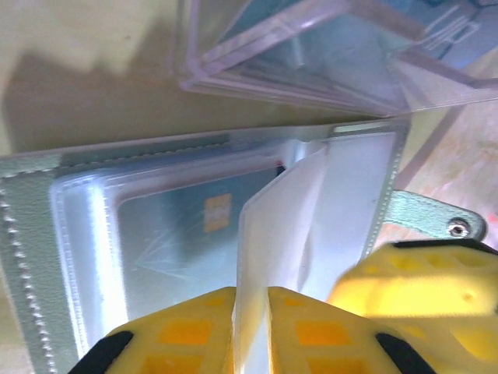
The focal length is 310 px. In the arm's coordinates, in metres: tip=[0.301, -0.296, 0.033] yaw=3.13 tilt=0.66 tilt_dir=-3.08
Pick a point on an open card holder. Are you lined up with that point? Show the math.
Open card holder: pixel (31, 234)
Spot straight below the gripper: (252, 282)
Error right in the picture: about -0.049 m
Error up in the picture: about 0.027 m
Picture right, in the arm's axes = (cos(yaw), sin(yaw)) = (cos(3.13), sin(3.13)) = (-1.000, 0.012)
Picture up, in the arm's axes = (-sin(yaw), cos(yaw)) = (-0.012, -1.000)
Move = error right * picture right + error up * picture up = -0.049 * (-1.000, 0.012) + 0.027 * (-0.012, -1.000) = (0.049, -0.028) m
New position = tip + move = (0.301, -0.296) + (0.049, -0.028) = (0.350, -0.324) m
Distance to move = sqrt(0.049^2 + (-0.028)^2) = 0.056 m
Lined up (within 0.02 m)? 0.056 >= 0.02, so no
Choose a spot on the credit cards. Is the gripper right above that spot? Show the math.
Credit cards: pixel (195, 226)
Spot straight below the gripper: (252, 282)
Error right in the picture: about -0.013 m
Error up in the picture: about 0.023 m
Picture right, in the arm's axes = (cos(yaw), sin(yaw)) = (cos(3.13), sin(3.13)) = (-1.000, 0.012)
Picture up, in the arm's axes = (-sin(yaw), cos(yaw)) = (-0.012, -1.000)
Move = error right * picture right + error up * picture up = -0.013 * (-1.000, 0.012) + 0.023 * (-0.012, -1.000) = (0.013, -0.023) m
New position = tip + move = (0.301, -0.296) + (0.013, -0.023) = (0.314, -0.319) m
Distance to move = sqrt(0.013^2 + (-0.023)^2) = 0.026 m
Lined up (within 0.02 m)? 0.026 >= 0.02, so no
